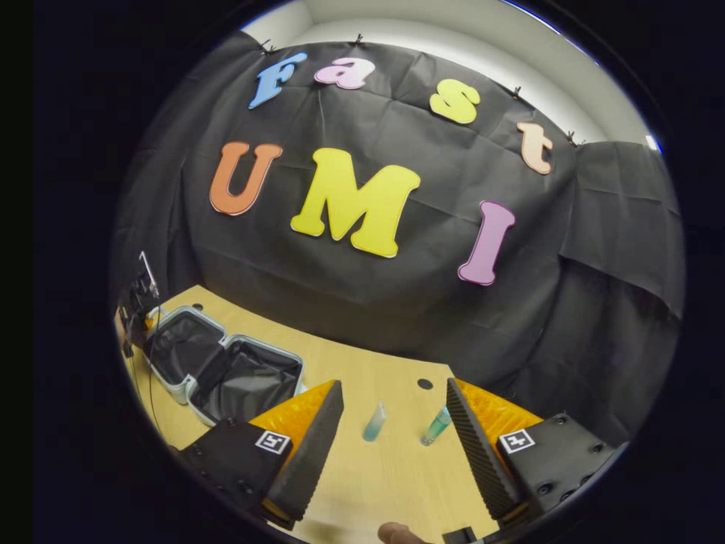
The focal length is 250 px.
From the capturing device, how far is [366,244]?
0.73 meters

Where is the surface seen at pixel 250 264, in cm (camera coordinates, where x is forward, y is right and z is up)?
(78.3, -39.7, 3.0)

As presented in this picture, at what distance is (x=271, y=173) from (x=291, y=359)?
0.66 meters

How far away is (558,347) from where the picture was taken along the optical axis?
696 millimetres

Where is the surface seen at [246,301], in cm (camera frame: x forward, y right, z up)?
(81.7, -43.6, -11.8)

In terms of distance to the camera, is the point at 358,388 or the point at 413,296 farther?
the point at 413,296

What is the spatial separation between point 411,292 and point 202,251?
81.2 centimetres

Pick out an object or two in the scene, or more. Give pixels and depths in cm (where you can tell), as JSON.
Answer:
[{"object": "bare desk", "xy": [388, 483]}, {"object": "open suitcase", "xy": [226, 370], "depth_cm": 48.8}]

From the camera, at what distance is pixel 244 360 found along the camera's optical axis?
54.9 centimetres

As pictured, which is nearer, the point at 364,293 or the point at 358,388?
the point at 358,388

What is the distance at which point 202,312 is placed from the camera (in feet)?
2.07

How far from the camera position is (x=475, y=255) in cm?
71.1

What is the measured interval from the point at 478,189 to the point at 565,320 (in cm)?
70.4

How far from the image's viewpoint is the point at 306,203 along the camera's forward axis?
28.15 inches

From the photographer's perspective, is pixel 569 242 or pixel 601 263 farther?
pixel 569 242

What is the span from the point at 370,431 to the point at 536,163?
1139mm

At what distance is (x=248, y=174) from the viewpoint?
0.73 m

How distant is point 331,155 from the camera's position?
26.99 inches
